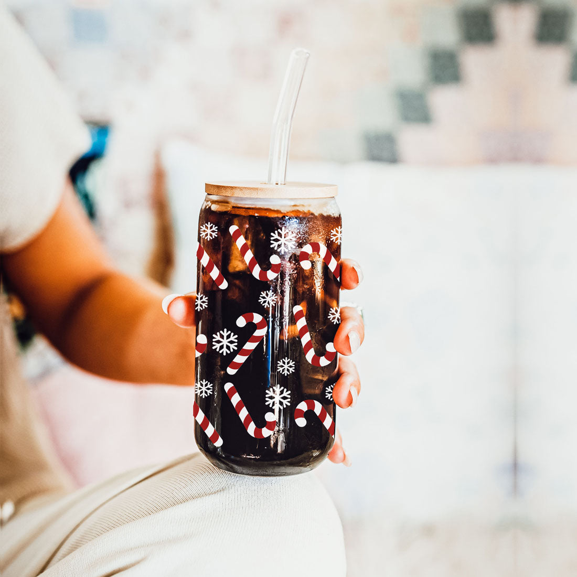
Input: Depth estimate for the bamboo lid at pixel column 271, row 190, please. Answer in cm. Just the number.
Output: 46.8
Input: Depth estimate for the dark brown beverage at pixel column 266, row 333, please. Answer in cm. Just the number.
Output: 48.3
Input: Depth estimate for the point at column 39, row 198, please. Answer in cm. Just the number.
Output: 69.0
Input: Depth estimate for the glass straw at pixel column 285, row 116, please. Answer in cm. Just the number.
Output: 49.2
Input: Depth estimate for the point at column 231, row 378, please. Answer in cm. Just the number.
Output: 48.9
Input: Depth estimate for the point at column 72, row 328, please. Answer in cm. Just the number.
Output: 70.4
